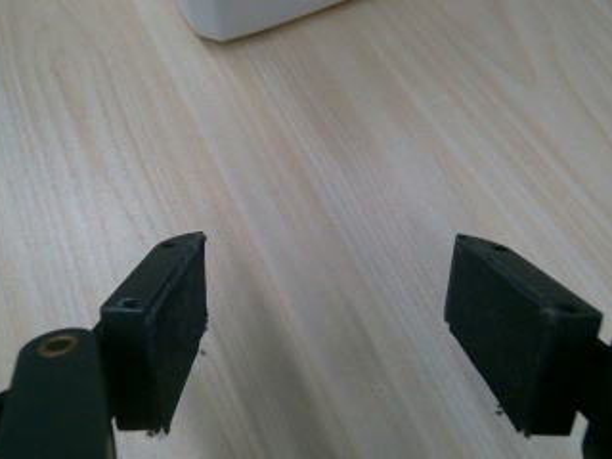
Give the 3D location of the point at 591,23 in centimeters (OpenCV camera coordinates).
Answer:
(12.8, -9.3, 19.2)

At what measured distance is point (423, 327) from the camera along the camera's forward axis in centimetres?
13.9

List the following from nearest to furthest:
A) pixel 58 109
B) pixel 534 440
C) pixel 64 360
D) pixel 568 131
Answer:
pixel 64 360 → pixel 534 440 → pixel 58 109 → pixel 568 131

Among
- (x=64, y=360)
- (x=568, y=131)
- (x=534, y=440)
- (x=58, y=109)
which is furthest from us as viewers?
(x=568, y=131)

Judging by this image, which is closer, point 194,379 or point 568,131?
point 194,379

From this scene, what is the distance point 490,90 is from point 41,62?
0.593ft

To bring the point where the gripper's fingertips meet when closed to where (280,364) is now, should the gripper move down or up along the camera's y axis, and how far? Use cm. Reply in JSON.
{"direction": "down", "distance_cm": 3.6}

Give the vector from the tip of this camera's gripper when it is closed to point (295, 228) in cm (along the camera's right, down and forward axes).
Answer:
(-0.7, -0.7, 3.3)

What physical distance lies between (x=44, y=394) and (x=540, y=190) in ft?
0.552

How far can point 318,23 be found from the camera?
0.579 ft

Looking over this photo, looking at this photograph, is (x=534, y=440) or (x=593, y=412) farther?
(x=534, y=440)

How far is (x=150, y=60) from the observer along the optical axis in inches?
6.37

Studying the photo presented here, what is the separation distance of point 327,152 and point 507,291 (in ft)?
0.303

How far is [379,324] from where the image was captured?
0.454ft

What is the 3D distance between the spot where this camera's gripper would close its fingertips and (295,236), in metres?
0.033

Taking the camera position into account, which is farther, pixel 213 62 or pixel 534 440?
pixel 213 62

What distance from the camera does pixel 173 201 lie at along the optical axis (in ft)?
0.473

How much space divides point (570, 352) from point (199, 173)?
121 millimetres

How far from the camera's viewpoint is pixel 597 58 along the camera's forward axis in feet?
0.610

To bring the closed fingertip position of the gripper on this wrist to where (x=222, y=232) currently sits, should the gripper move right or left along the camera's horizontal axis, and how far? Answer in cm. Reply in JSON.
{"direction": "left", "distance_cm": 3.2}

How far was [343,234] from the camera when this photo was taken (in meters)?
0.147

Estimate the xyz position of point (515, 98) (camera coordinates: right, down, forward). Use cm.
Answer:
(8.6, -5.4, 17.4)

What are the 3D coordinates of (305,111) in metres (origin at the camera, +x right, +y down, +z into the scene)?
(-0.001, -0.046, 0.162)

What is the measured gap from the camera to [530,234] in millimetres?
155

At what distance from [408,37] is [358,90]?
37mm

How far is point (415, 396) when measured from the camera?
132mm
